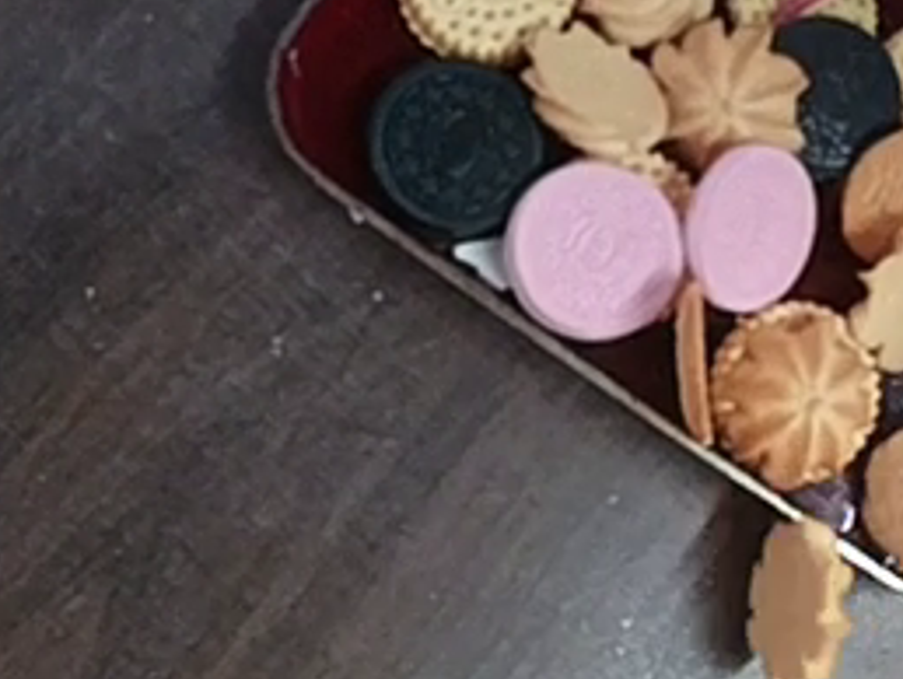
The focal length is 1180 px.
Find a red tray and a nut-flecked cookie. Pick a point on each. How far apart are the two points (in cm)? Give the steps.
Red tray: pixel (348, 43), depth ≈ 30.0 cm
Nut-flecked cookie: pixel (792, 376), depth ≈ 29.3 cm
Gap across the image ≈ 14.3 cm
Depth gap = 30.0 - 29.3 = 0.7 cm
Straight-line distance = √(gap across the image² + depth gap²) = √(14.3² + 0.7²) = 14.3 cm
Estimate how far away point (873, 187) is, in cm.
31.6
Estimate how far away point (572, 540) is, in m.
0.30
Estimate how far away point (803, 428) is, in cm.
29.2
